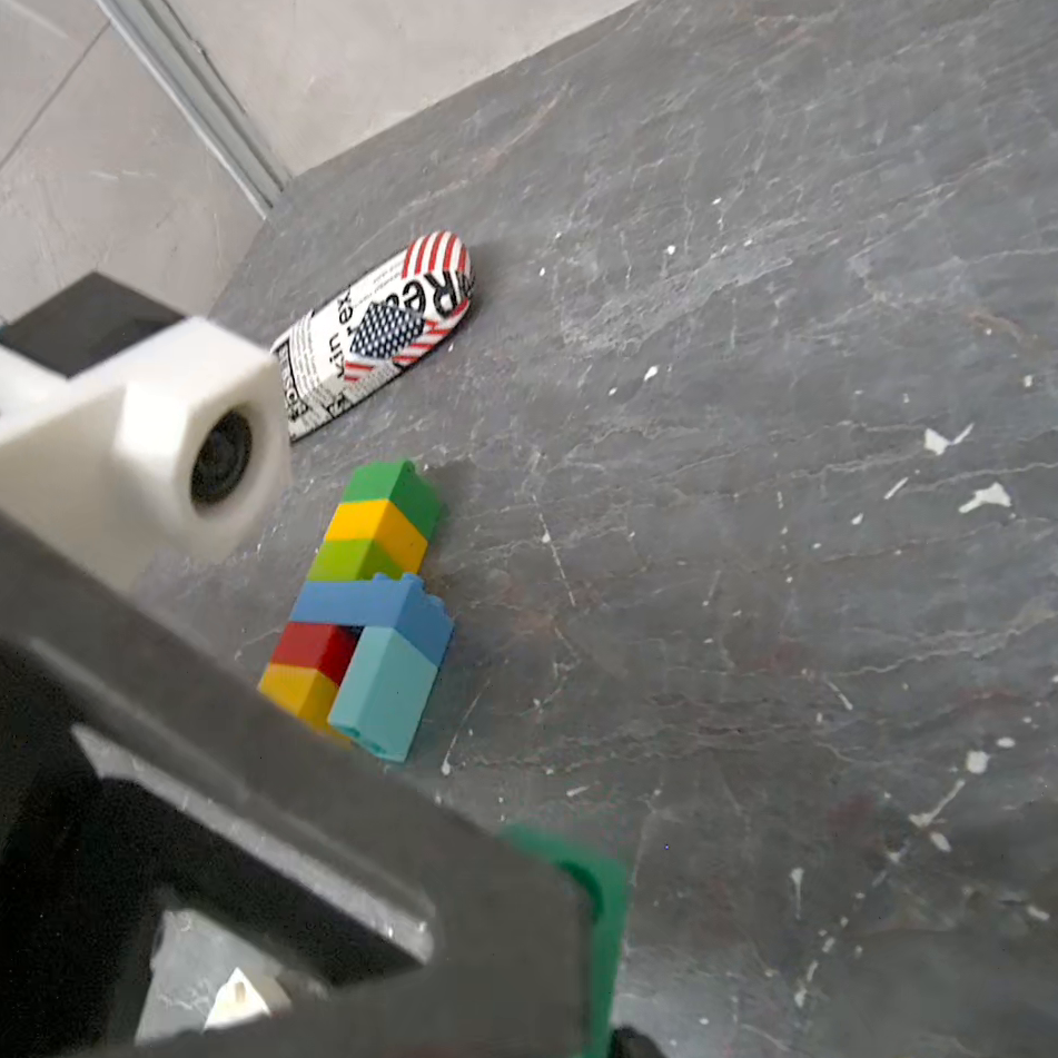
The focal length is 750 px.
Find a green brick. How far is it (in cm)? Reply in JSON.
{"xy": [386, 481], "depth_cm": 32.3}
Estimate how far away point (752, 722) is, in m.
0.21
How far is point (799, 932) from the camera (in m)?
0.18
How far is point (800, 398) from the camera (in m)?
0.26
